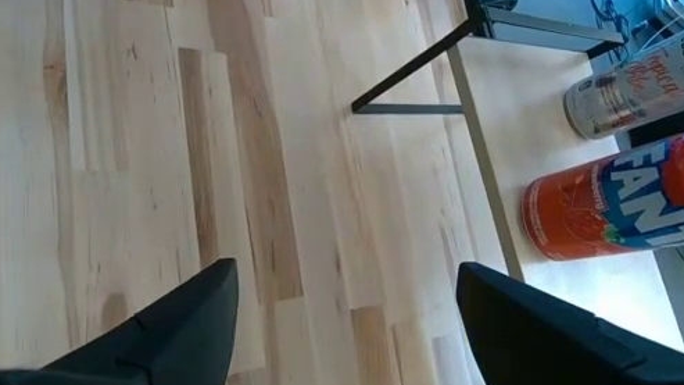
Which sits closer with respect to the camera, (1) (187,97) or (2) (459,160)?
(1) (187,97)

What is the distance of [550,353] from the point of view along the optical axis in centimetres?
7.4

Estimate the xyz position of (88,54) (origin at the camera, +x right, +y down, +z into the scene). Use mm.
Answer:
(-202, -110, 347)

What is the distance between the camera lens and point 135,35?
14.66 inches

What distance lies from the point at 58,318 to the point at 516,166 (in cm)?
35.3

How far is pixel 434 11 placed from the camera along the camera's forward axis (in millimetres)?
603

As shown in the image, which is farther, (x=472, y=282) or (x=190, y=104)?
(x=190, y=104)

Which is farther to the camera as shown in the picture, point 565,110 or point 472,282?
point 565,110

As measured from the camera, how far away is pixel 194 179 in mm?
368

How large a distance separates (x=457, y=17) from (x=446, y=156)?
0.215m

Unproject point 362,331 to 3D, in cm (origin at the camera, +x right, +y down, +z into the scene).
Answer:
(1.9, 12.9, 41.8)

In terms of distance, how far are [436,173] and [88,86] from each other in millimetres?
363

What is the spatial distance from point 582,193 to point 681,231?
57 mm

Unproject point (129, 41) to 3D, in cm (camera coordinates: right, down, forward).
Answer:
(-17.9, -12.7, 36.9)

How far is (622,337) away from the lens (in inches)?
2.77

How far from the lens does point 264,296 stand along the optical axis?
375 millimetres

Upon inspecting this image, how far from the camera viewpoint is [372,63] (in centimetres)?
51.6

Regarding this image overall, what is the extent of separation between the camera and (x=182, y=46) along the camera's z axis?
1.292ft

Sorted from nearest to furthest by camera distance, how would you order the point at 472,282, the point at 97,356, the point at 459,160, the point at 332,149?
the point at 97,356 < the point at 472,282 < the point at 332,149 < the point at 459,160

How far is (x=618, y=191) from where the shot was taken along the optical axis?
282mm

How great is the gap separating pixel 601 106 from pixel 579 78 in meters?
0.069

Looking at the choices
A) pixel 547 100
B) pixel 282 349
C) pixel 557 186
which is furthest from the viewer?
pixel 547 100

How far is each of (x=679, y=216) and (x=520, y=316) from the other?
0.236 m
